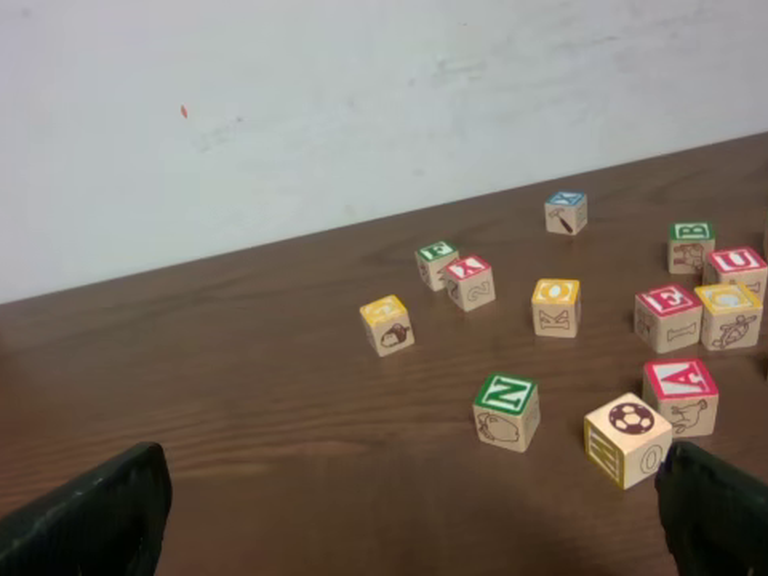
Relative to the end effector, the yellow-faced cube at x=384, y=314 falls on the left.
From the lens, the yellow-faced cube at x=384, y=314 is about 0.39 m away.
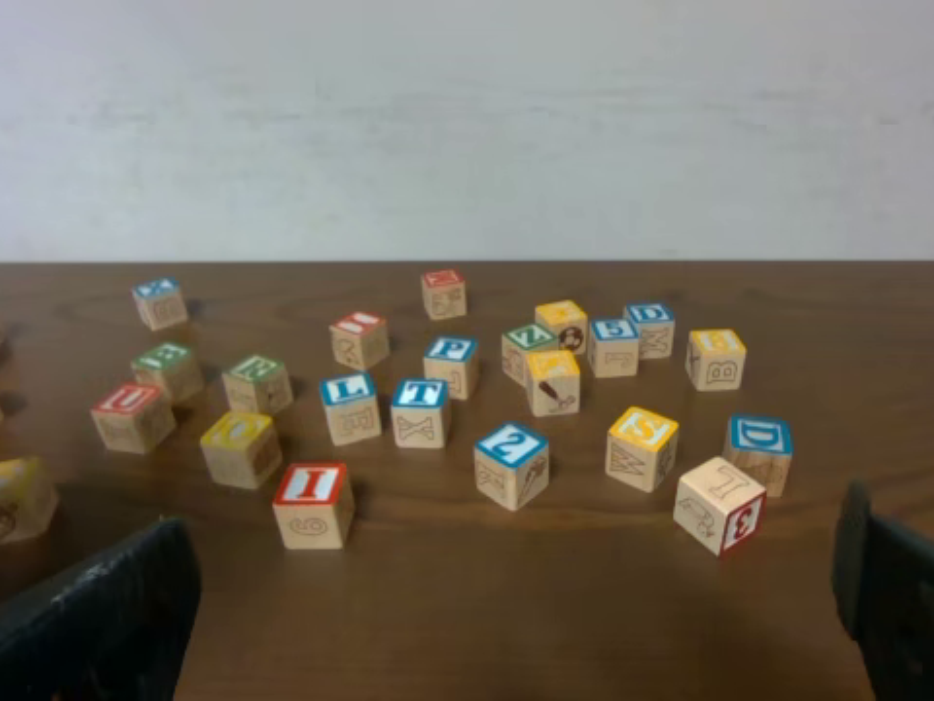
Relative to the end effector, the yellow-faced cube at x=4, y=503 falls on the left.
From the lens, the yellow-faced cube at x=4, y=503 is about 0.31 m away.
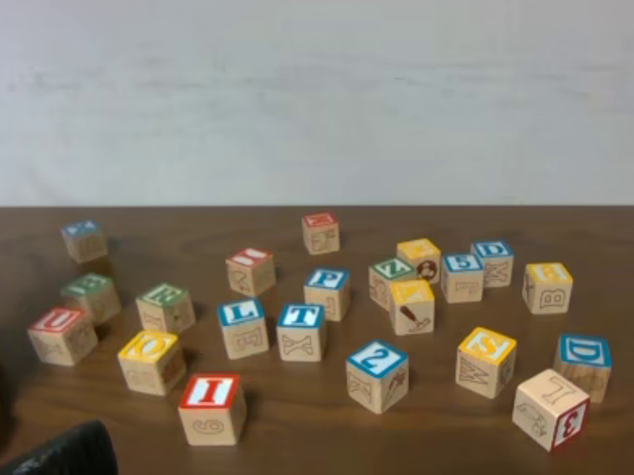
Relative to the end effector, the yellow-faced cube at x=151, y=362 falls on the left.
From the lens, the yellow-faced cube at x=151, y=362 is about 0.34 m away.
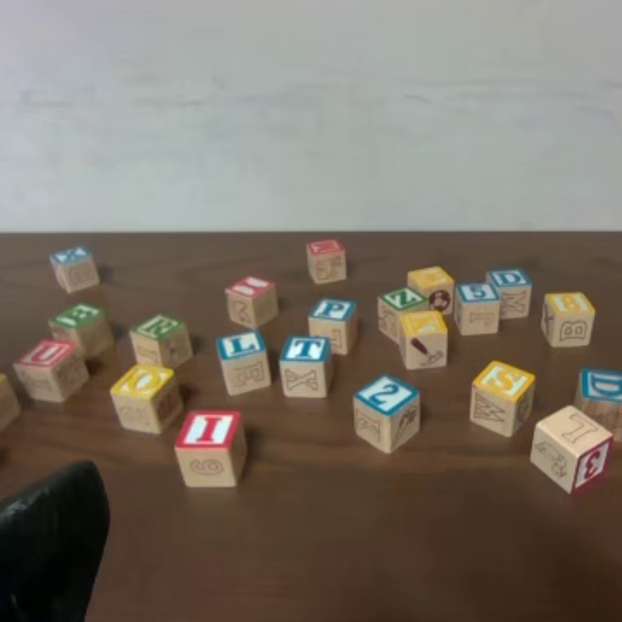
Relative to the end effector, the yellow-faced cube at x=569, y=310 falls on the right.
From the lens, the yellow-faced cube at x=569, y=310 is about 0.42 m away.
